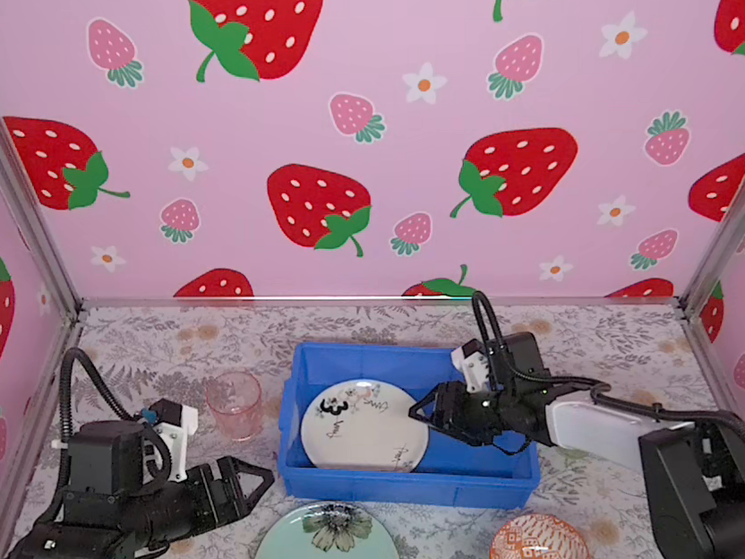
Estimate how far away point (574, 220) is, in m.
1.146
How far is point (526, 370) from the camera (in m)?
0.827
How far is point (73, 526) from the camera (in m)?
0.553
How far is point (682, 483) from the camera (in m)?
0.551
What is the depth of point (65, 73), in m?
0.939
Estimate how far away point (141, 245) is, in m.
1.185
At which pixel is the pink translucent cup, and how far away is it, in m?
(236, 404), 1.089 m
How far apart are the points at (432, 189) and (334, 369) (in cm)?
34.6
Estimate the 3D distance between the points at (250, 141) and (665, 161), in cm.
66.9
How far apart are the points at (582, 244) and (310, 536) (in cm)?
71.3
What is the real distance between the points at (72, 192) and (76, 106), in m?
0.163
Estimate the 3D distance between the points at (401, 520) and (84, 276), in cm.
74.7
